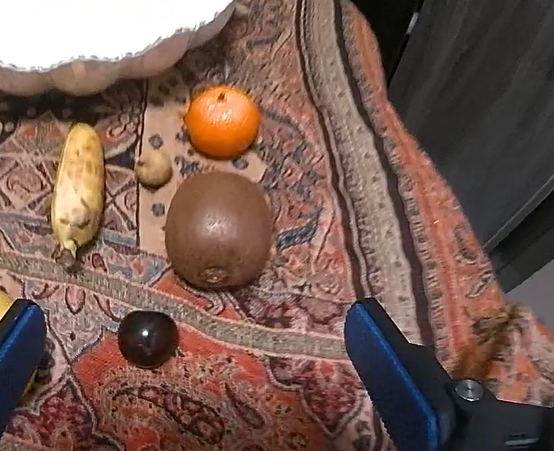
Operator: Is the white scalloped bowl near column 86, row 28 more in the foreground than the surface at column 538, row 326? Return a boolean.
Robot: false
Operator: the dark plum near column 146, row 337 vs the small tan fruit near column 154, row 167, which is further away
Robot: the small tan fruit
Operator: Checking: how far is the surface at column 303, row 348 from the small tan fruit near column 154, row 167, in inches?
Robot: 5.3 inches
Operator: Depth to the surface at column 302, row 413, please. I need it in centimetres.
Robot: 19.8 centimetres
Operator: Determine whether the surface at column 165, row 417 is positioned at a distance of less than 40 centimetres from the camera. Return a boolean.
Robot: true
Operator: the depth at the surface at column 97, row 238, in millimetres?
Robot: 227 millimetres
